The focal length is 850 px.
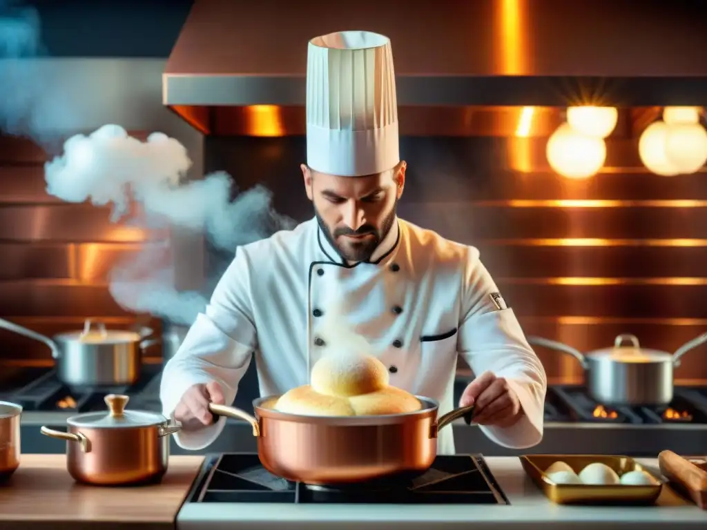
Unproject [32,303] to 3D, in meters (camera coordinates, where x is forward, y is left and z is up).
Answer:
(3.65, 1.37, -0.16)

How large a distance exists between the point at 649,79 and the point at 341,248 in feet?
3.88

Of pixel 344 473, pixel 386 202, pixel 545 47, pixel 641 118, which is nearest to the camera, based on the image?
pixel 344 473

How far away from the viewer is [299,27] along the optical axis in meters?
2.98

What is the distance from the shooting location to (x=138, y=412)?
65.6 inches

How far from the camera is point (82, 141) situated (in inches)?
137

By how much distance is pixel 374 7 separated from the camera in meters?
3.07

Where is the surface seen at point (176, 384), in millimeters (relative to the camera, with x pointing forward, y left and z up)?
(2010, 418, -281)

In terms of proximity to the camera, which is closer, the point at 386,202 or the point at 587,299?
the point at 386,202

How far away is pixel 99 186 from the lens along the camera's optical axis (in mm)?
3553

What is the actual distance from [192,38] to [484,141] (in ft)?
4.26

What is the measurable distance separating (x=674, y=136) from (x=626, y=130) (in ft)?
0.62

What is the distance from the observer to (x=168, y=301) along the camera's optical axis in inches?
137

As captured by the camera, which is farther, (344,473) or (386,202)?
(386,202)

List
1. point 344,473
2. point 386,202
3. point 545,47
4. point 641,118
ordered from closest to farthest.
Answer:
1. point 344,473
2. point 386,202
3. point 545,47
4. point 641,118

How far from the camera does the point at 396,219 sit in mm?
2434

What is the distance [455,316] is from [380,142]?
532 mm

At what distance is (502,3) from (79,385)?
207cm

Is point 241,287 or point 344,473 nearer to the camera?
point 344,473

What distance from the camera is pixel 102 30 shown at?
340cm

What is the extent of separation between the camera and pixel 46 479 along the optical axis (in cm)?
165

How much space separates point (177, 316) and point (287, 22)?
1.25 meters

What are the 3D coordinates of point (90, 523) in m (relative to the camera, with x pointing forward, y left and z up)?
(1.40, 0.43, -0.42)
